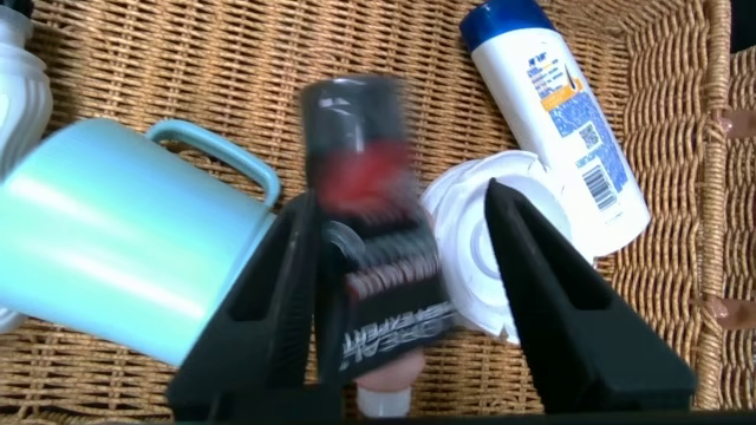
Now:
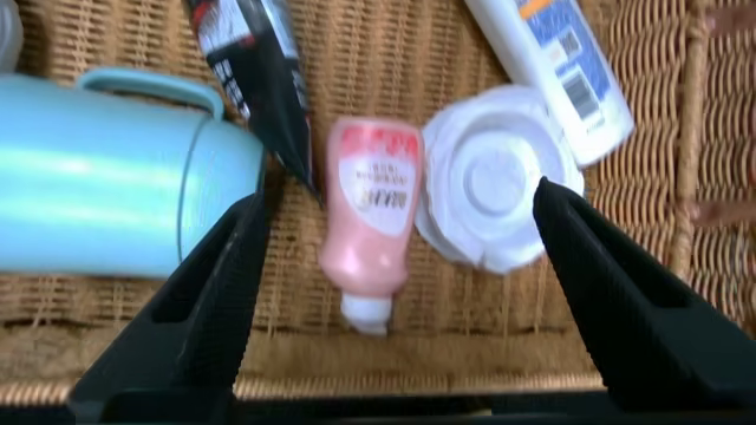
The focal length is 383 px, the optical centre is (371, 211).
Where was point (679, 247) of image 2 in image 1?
[708, 350]
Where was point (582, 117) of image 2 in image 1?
[601, 208]
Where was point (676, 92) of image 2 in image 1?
[695, 188]
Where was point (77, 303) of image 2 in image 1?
[72, 389]
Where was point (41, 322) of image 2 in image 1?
[29, 411]
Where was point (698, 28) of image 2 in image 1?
[715, 130]
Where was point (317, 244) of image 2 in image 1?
hidden
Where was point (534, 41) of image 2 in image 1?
[555, 132]
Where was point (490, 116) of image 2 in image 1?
hidden
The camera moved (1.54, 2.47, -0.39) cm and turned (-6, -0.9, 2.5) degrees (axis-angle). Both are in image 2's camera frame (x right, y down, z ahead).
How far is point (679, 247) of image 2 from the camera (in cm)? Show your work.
Match in image 1: (708, 350)
Lens distortion: small
Without the rotation = (708, 350) rotated by (6, 0.9, -2.5) degrees = (713, 293)
Disparity in y = 293 - 247 = 46 px
Pixels from centre = 293 - 211 = 82 px
Depth = (focal length × move down - pixels from centre × move ahead) / disparity = (383 × 2.47 - 82 × (-0.39)) / 46 = (946.01 - (-31.98)) / 46 = 977.99 / 46 = 21.3 cm
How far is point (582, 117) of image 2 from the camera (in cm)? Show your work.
Match in image 1: (601, 208)
Lens distortion: small
Without the rotation = (601, 208) rotated by (6, 0.9, -2.5) degrees = (610, 157)
Disparity in y = 157 - 117 = 40 px
Pixels from centre = 157 - 211 = -54 px
Depth = (focal length × move down - pixels from centre × move ahead) / disparity = (383 × 2.47 - (-54) × (-0.39)) / 40 = (946.01 - 21.06) / 40 = 924.95 / 40 = 23.1 cm
